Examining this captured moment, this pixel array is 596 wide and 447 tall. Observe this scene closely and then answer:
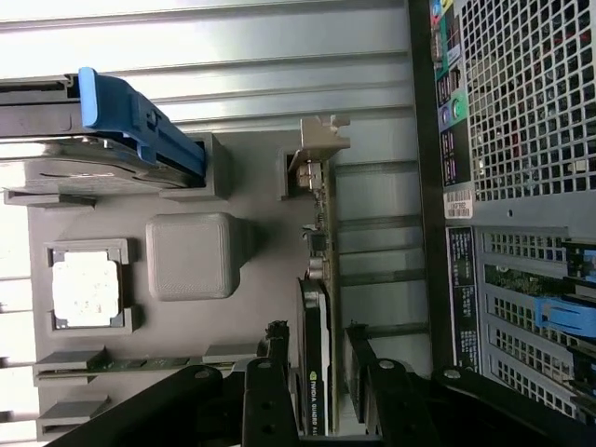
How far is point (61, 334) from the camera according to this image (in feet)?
0.80

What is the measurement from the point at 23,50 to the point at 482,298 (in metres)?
0.37

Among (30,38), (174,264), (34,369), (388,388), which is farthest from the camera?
(30,38)

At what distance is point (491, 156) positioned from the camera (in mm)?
188

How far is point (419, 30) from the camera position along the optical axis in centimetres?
24.5

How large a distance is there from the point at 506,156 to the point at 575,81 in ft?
0.16

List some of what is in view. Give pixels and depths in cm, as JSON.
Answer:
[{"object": "gpu", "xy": [317, 280], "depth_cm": 19.3}, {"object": "grey holder tray", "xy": [243, 186], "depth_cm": 25.9}, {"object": "silver bracket", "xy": [317, 143], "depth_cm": 13.9}]

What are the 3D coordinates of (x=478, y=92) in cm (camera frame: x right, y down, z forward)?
(9.8, -7.3, 19.7)

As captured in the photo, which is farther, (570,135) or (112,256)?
(112,256)

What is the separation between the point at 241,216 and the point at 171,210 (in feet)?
0.16

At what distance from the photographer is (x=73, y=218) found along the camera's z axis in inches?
10.04

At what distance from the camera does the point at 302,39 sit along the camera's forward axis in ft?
0.86

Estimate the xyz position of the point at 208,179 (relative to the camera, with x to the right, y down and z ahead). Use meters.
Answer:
(-0.053, -0.029, 0.219)

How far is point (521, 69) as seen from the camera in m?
0.16

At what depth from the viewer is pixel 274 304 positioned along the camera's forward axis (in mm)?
260

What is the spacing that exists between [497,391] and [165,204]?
227mm

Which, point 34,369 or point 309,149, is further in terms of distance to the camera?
point 34,369

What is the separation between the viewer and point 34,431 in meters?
0.27
